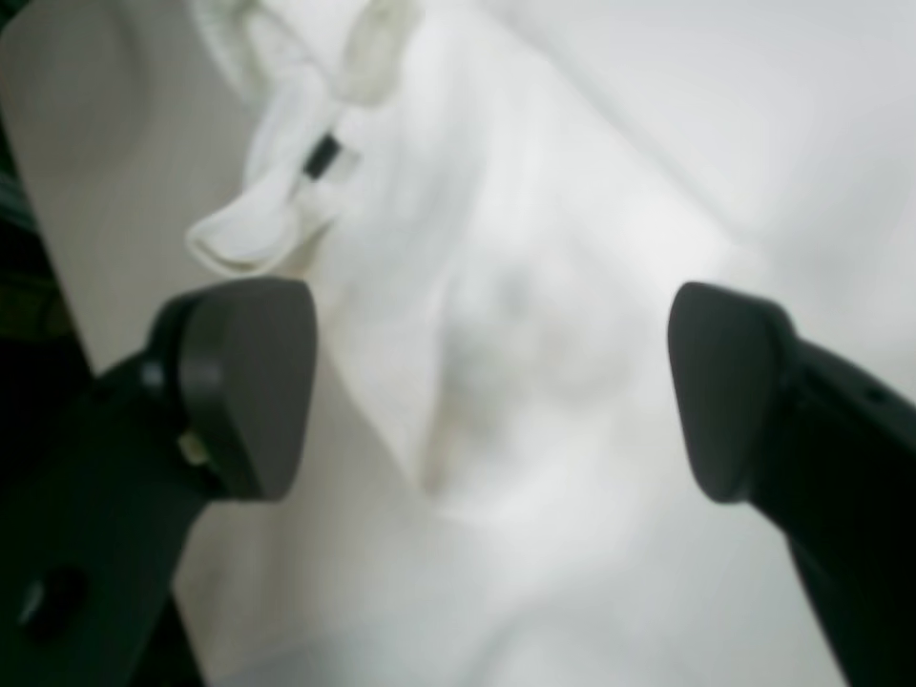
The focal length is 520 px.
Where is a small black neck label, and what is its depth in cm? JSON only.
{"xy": [322, 156], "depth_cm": 31.2}
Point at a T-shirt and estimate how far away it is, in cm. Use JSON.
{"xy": [468, 316], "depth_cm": 27.1}
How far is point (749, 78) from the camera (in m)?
0.277
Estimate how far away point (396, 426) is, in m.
0.264
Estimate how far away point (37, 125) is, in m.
0.427
